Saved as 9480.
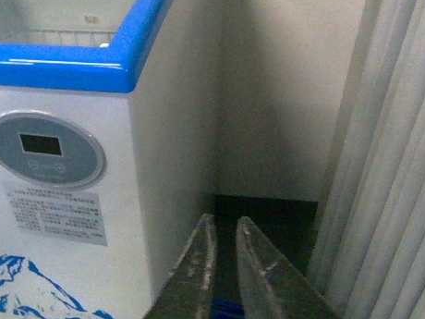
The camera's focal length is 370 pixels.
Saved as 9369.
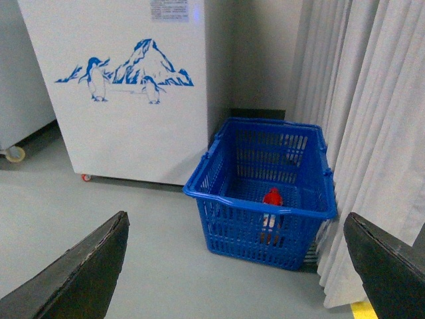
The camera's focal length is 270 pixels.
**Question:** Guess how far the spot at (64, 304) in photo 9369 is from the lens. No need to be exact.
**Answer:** 0.07 m.

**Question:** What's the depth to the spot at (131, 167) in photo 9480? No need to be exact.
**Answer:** 0.34 m.

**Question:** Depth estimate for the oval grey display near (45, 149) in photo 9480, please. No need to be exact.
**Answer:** 0.34 m.

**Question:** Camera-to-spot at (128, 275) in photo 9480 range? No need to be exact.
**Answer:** 0.43 m.

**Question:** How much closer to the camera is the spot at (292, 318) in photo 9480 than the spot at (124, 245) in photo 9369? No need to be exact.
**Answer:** 0.03 m.

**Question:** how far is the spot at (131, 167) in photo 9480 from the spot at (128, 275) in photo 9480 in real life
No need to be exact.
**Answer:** 0.16 m.

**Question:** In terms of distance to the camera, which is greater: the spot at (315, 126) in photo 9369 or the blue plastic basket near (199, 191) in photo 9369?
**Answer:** The spot at (315, 126) in photo 9369.

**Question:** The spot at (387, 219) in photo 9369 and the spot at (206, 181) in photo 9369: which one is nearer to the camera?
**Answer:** The spot at (387, 219) in photo 9369.

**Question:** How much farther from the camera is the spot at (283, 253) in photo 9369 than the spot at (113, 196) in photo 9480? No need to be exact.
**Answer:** 0.33 m.

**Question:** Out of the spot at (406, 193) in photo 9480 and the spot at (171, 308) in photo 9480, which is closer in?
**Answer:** The spot at (171, 308) in photo 9480.

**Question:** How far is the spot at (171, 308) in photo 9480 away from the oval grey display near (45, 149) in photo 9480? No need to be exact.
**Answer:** 0.31 m.

